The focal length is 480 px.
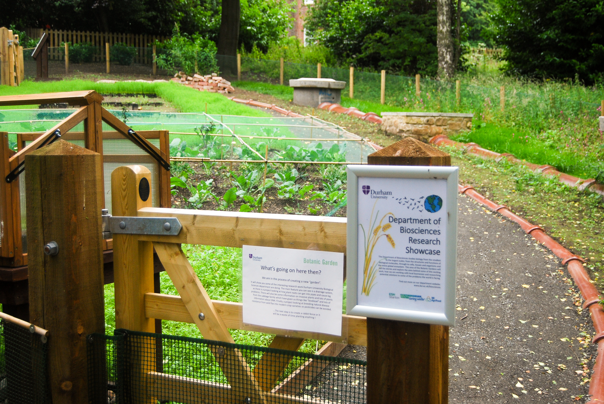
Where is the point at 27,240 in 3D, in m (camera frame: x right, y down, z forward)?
(-1.18, 0.16, 2.08)

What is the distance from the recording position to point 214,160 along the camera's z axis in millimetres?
6508

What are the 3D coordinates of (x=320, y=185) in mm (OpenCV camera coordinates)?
(309, -277, 7930)

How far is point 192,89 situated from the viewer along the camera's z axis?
16453mm

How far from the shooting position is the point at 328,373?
2395 mm

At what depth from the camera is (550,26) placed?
18016mm

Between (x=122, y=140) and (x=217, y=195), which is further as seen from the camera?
(x=217, y=195)

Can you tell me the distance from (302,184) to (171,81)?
11.8 meters

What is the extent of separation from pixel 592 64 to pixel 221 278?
55.4 ft

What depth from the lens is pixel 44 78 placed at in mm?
16953

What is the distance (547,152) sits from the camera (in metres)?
9.83

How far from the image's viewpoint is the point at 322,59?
2497 centimetres

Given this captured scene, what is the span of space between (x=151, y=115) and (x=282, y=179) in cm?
380

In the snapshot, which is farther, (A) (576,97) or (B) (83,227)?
(A) (576,97)

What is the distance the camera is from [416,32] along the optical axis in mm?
22750

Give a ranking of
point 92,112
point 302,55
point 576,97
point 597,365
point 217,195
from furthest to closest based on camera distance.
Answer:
point 302,55, point 576,97, point 217,195, point 597,365, point 92,112

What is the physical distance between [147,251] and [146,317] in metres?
0.30

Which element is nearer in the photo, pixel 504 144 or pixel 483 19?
pixel 504 144

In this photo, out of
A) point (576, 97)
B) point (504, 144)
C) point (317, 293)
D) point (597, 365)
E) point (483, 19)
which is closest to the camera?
point (317, 293)

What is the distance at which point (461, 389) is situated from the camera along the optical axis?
3422 millimetres

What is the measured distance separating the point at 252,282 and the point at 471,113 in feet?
38.7

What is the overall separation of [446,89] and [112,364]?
15.1 m

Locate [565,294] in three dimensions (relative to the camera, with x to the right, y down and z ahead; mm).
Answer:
(2568, 903, 4719)
